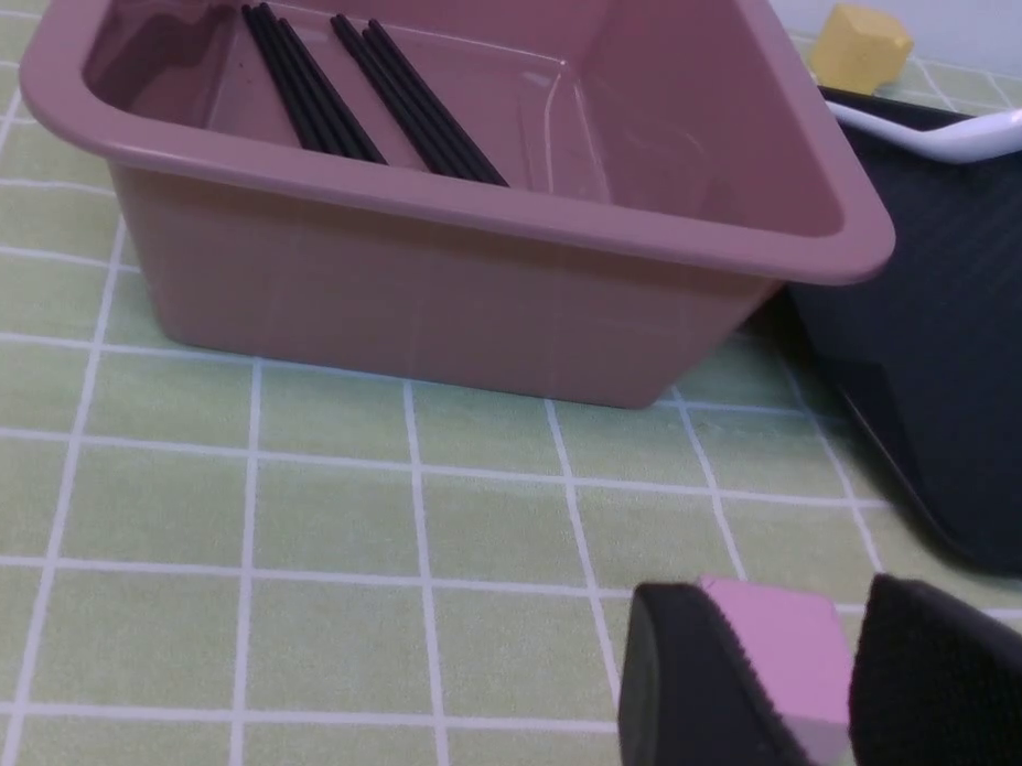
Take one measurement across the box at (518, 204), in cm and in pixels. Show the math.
Physical size: about 21.4 cm
Endpoints: (120, 204), (881, 204)
Size in pixels = 881 - 120 = 761 px
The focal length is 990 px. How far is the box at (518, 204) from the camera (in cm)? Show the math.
Depth = focal length * physical size / size in pixels = 990 * 21.4 / 761 = 27.8 cm
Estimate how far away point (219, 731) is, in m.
0.24
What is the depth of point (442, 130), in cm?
42.8
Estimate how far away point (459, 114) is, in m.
0.45
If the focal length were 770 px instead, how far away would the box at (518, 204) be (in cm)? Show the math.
Depth = focal length * physical size / size in pixels = 770 * 21.4 / 761 = 21.7 cm
